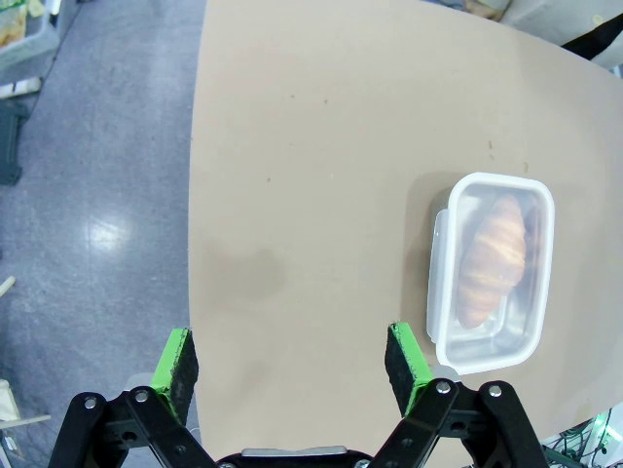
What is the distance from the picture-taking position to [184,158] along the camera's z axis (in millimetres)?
1140

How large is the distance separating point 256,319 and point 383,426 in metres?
0.20

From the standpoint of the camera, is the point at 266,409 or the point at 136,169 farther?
the point at 136,169

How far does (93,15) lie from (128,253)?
3.233 feet

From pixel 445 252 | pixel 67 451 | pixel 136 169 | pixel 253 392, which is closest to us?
pixel 67 451

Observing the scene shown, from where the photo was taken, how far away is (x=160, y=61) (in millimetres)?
1087

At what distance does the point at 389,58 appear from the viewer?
0.33 meters

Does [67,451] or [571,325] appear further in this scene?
[571,325]

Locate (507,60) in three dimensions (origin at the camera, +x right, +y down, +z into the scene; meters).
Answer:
(0.245, -0.217, 0.337)

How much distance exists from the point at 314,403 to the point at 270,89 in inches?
12.83

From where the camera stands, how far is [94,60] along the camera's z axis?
3.476 ft

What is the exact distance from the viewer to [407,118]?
33.4 cm

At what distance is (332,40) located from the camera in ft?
1.05

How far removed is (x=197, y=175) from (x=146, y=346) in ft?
3.59

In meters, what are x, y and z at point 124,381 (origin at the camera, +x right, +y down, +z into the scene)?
(-0.710, 0.552, 1.195)

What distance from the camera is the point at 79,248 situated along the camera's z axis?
1.14m

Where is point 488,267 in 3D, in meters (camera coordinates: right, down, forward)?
(0.205, 0.029, 0.357)

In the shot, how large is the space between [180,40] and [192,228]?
1.10 m

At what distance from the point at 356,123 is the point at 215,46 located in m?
0.16

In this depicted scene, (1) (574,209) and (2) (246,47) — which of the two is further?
(1) (574,209)

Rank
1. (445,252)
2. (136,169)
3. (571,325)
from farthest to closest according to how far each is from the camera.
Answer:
(136,169) > (571,325) > (445,252)

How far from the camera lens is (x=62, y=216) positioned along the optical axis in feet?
3.66

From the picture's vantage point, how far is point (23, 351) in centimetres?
115.0
